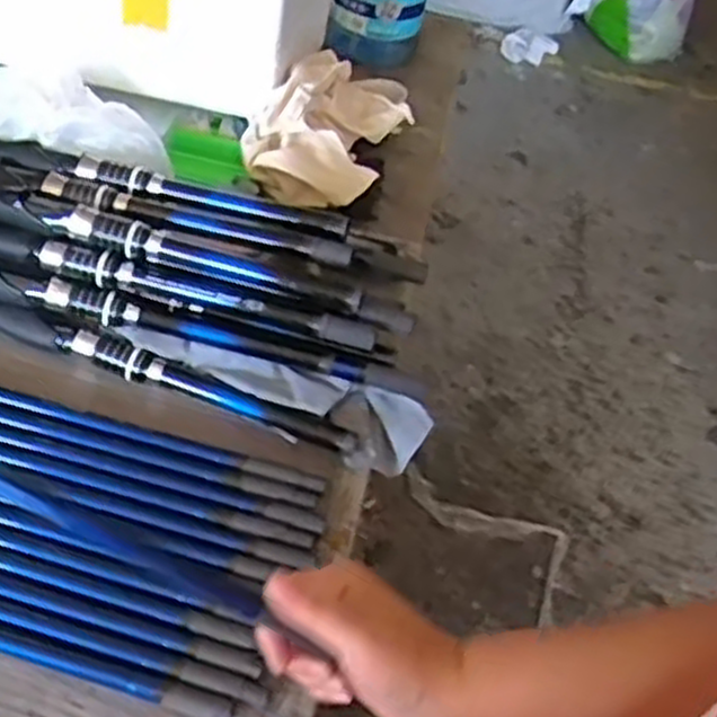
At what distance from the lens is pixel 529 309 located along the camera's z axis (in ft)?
6.438

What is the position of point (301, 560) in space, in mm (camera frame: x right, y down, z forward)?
(-41, 138, 626)

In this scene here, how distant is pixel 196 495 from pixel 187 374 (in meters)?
0.100

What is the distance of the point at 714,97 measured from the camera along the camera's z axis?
2715 mm

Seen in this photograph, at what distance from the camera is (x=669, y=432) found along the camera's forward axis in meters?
1.816

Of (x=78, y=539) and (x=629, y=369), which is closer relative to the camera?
(x=78, y=539)

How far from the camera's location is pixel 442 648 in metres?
0.464

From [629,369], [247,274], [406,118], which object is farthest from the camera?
[629,369]

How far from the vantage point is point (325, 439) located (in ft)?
2.228

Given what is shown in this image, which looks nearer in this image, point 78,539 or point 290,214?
point 78,539

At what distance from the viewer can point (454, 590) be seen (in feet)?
4.939

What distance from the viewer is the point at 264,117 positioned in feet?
2.589

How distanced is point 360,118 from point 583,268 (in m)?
1.286

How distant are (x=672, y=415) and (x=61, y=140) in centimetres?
142.1

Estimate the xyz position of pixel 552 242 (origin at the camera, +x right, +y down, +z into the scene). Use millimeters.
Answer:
(427, -265, 2122)

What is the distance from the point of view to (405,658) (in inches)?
17.71

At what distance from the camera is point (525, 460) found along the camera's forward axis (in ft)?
5.592

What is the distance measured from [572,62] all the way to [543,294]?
1.037 metres

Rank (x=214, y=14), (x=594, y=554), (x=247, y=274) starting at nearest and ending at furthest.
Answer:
(x=247, y=274) → (x=214, y=14) → (x=594, y=554)

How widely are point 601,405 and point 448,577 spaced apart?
1.680 feet

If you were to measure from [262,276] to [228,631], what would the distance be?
24.8 centimetres

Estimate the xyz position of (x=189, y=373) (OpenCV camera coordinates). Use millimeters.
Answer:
(-132, 11, 690)
